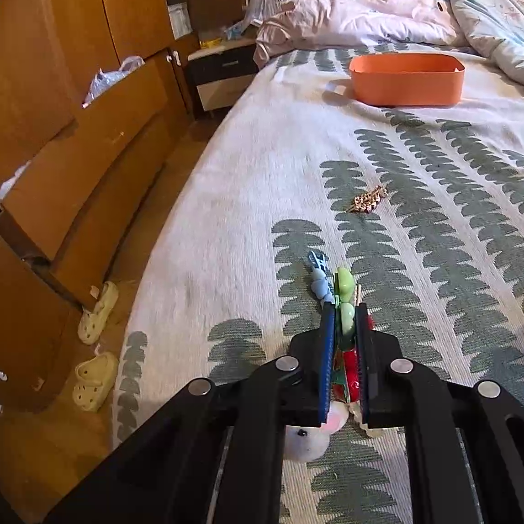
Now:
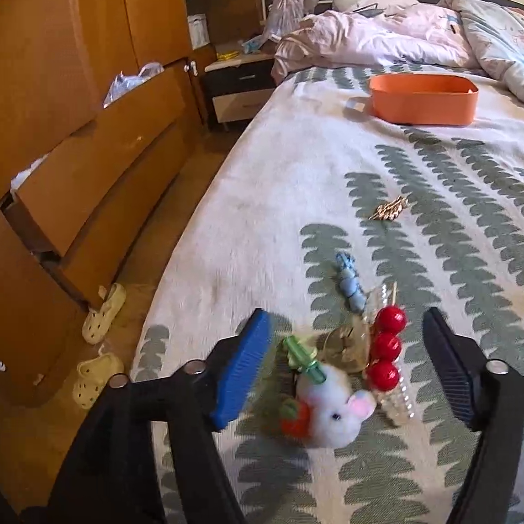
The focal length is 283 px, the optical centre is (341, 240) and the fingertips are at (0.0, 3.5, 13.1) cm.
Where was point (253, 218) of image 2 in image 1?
[225, 215]
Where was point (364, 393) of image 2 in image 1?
[333, 404]
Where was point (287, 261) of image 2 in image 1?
[258, 261]
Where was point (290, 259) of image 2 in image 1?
[261, 259]
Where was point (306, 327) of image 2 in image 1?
[276, 333]
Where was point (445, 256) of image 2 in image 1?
[426, 250]
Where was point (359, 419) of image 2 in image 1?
[326, 434]
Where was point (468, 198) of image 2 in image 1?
[453, 185]
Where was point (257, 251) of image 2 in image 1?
[228, 252]
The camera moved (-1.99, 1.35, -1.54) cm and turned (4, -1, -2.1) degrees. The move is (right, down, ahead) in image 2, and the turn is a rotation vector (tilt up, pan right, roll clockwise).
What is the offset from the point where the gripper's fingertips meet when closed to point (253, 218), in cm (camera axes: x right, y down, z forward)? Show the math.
In image 1: (225, 215)
Lens distortion: too large to triangulate
Depth ≈ 29.7 cm
Right of the camera ≈ -9.6 cm
Down from the camera ≈ -2.4 cm
From the fingertips = (right, down, depth) - fingertips = (-9.6, -2.4, 29.7) - (0.0, 3.5, 13.1) = (-9.6, -5.9, 16.6) cm
Between the fingers? no
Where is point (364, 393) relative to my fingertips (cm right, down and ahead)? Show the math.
In image 1: (333, 404)
Lens distortion: too large to triangulate
Depth ≈ 16.0 cm
Right of the camera ≈ 1.4 cm
Down from the camera ≈ 9.7 cm
From the fingertips = (right, down, depth) - fingertips = (1.4, 9.7, 16.0) - (0.0, 3.5, 13.1) = (1.4, 6.2, 2.9) cm
Between the fingers? no
